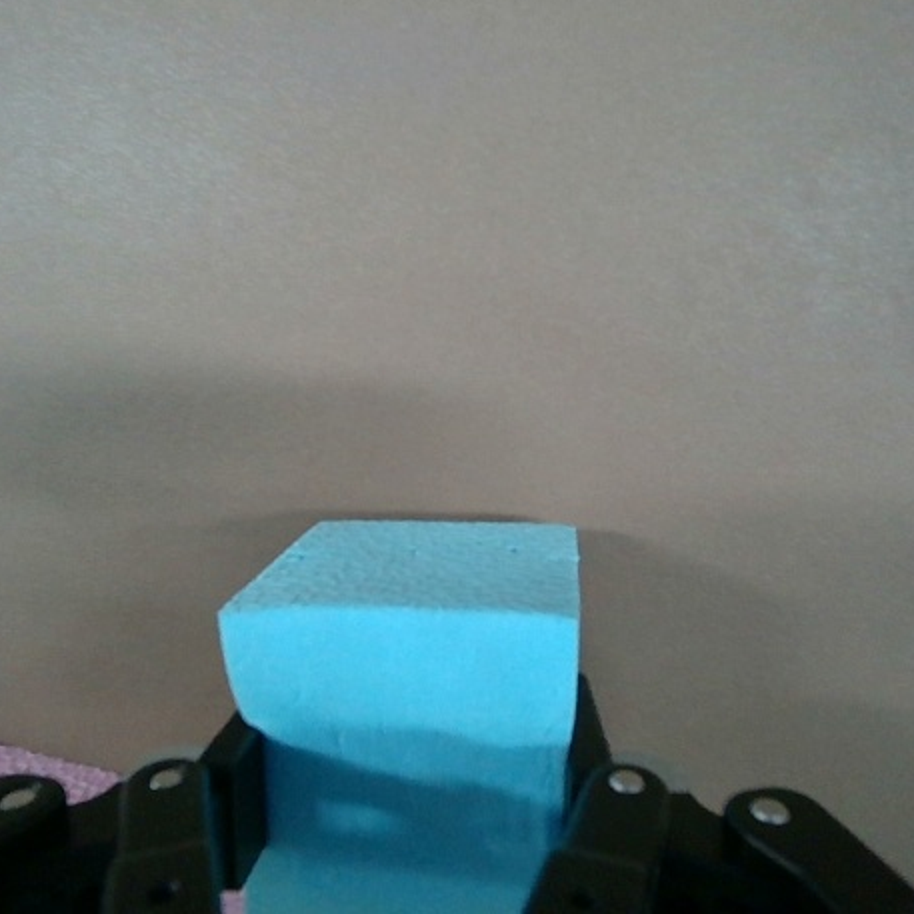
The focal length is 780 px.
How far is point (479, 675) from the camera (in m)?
0.121
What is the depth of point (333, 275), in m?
0.189
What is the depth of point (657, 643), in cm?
19.6
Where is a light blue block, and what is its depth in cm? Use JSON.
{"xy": [401, 653], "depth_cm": 12.2}
